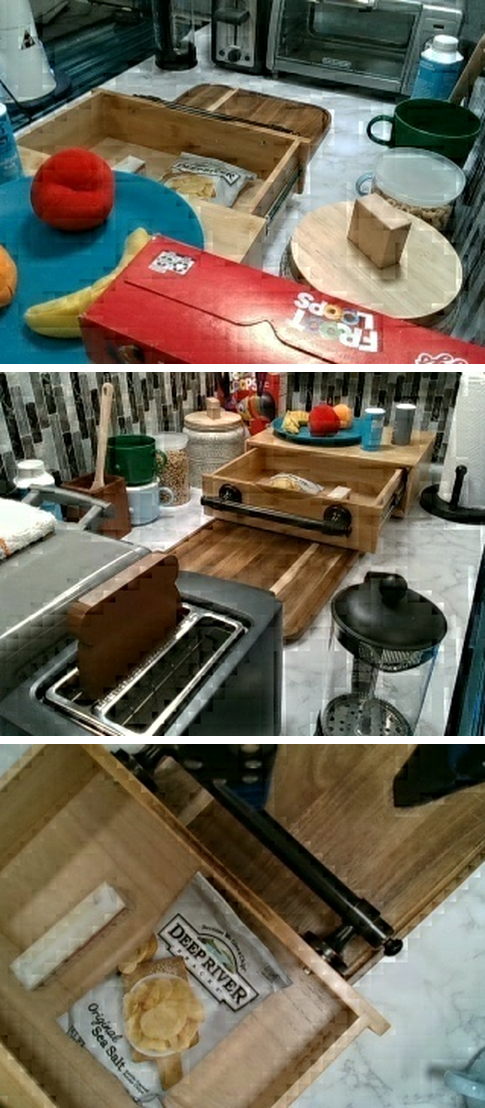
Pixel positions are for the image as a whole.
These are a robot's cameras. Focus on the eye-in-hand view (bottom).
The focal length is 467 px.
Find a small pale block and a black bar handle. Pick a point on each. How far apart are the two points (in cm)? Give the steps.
Small pale block: at (67, 932), depth ≈ 41.2 cm
Black bar handle: at (290, 858), depth ≈ 38.3 cm
Difference across the image ≈ 20.3 cm
Depth difference = 41.2 - 38.3 = 2.9 cm
Total distance = √(difference across the image² + depth difference²) = √(20.3² + 2.9²) = 20.5 cm
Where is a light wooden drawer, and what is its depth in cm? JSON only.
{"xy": [61, 841], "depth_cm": 45.7}
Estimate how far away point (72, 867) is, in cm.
45.5
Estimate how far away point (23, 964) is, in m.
0.414
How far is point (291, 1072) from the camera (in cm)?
39.1
